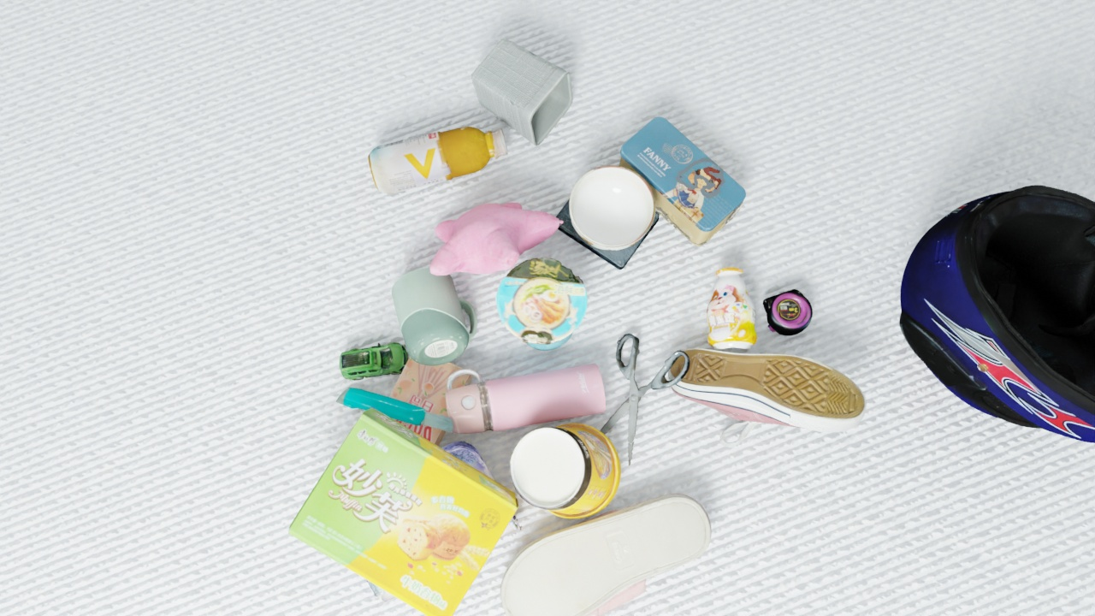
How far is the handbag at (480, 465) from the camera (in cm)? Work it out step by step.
Edges: (373, 592), (515, 515)
Real span parallel to the image plane ≈ 20.1 cm
Apparent span = sqrt((515 - 373)^2 + (592 - 515)^2) = 162 px
Focal length ≈ 780 px
Depth = focal length * real span / apparent span = 780 * 20.1 / 162 = 96.8 cm
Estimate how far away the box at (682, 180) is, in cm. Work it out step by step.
Edges: (632, 135), (726, 223)
Real span parallel to the image plane ≈ 17.5 cm
Apparent span = sqrt((726 - 632)^2 + (223 - 135)^2) = 129 px
Depth = focal length * real span / apparent span = 780 * 17.5 / 129 = 105.8 cm
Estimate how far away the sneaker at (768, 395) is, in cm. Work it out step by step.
Edges: (671, 385), (865, 404)
Real span parallel to the image plane ≈ 24.4 cm
Apparent span = sqrt((865 - 671)^2 + (404 - 385)^2) = 195 px
Depth = focal length * real span / apparent span = 780 * 24.4 / 195 = 97.6 cm
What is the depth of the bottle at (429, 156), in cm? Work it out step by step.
Edges: (371, 174), (504, 138)
Real span parallel to the image plane ≈ 19.2 cm
Apparent span = sqrt((504 - 371)^2 + (174 - 138)^2) = 138 px
Depth = focal length * real span / apparent span = 780 * 19.2 / 138 = 108.5 cm
